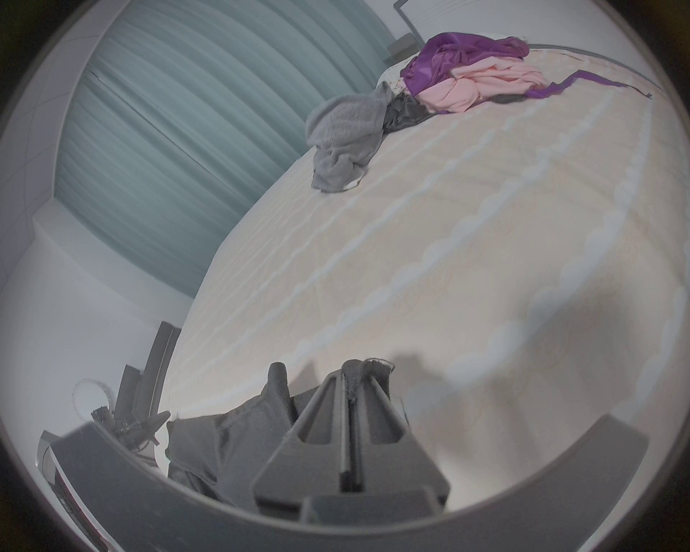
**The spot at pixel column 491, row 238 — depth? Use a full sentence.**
The camera's distance to the spot at pixel column 491, row 238 comes out to 4.2 inches.

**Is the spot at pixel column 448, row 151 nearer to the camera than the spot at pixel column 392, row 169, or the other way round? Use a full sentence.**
From the camera's viewpoint, the closer of the spot at pixel column 392, row 169 and the spot at pixel column 448, row 151 is the spot at pixel column 448, row 151.

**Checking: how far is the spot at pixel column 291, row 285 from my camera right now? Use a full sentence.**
The estimated depth of the spot at pixel column 291, row 285 from the camera is 9.3 inches.

